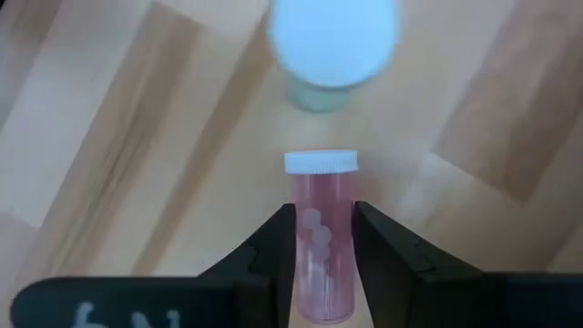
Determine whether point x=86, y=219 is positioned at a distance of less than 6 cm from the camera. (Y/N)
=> N.
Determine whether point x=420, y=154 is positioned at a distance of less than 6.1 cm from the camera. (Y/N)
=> N.
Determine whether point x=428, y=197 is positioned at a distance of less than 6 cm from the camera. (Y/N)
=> N.
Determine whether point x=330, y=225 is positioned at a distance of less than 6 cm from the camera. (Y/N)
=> N.
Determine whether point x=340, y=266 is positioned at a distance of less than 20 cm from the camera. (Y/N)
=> Y.
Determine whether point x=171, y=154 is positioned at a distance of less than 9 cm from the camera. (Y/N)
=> N.
